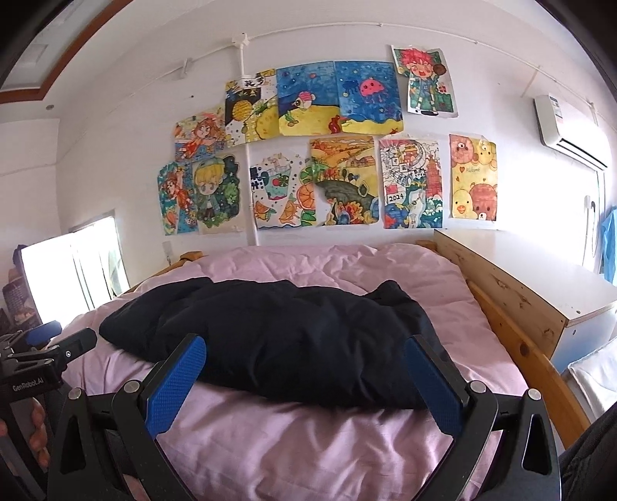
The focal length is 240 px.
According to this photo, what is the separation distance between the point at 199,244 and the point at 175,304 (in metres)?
0.849

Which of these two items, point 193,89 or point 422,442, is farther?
point 193,89

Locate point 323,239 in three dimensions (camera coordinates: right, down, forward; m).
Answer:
(0.077, -0.119, 0.984)

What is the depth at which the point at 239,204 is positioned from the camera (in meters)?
0.991

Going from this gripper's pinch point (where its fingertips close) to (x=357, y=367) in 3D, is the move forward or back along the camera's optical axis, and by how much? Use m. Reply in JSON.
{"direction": "forward", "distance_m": 0.080}

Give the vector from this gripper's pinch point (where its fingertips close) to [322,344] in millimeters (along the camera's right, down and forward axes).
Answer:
(17, 43, 104)

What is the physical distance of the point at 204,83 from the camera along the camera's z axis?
79.1 cm

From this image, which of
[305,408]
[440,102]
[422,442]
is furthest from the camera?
[440,102]

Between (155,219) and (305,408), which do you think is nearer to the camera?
(305,408)

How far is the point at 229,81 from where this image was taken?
2.555 feet

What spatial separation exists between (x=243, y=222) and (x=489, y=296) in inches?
38.00

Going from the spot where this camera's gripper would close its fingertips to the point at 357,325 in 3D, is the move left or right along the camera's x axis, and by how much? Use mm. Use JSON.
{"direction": "right", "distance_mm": 58}

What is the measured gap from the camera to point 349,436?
0.193 meters

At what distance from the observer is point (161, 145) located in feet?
3.093

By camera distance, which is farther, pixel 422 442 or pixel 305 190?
pixel 305 190

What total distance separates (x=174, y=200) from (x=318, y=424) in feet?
3.901

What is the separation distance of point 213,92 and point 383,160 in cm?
83.0

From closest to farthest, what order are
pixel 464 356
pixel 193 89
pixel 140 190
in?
pixel 464 356 → pixel 193 89 → pixel 140 190

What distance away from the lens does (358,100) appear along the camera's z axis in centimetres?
74.6

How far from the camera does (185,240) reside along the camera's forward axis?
110.5 centimetres

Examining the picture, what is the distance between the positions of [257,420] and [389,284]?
12.90 inches

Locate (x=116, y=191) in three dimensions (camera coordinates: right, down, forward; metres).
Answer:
(-1.213, -0.486, 1.092)

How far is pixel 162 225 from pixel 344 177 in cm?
97.0

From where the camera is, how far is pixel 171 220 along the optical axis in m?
1.083

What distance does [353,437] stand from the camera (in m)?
0.192

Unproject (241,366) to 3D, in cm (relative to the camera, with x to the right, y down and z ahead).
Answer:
(-6.8, 10.6, 23.1)

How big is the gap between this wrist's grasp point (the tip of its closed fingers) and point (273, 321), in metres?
0.141
